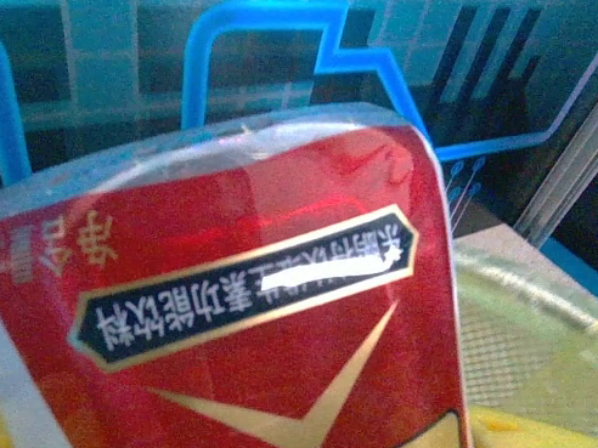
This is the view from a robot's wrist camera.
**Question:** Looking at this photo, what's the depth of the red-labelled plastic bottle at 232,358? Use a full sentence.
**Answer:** The range from the camera to the red-labelled plastic bottle at 232,358 is 2.2 inches.

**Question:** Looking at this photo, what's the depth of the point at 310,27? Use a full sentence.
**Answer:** The range from the camera to the point at 310,27 is 13.0 inches.

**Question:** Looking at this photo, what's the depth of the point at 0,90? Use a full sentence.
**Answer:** The range from the camera to the point at 0,90 is 9.8 inches.

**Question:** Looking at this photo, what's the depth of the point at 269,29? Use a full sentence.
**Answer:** The range from the camera to the point at 269,29 is 12.4 inches.

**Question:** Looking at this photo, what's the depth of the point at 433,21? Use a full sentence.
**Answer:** The range from the camera to the point at 433,21 is 15.3 inches.

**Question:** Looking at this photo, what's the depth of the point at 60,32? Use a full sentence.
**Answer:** The range from the camera to the point at 60,32 is 9.8 inches.

